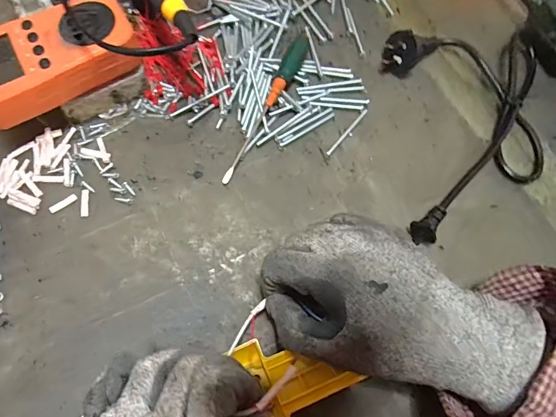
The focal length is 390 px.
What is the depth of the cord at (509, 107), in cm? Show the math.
Endpoints: (431, 36), (431, 244)
Real span ≈ 16.5 cm
Apparent span = 244 − 36 = 208 px
Distance = focal length × real span ÷ apparent span = 390 × 16.5 ÷ 208 = 30.9 cm
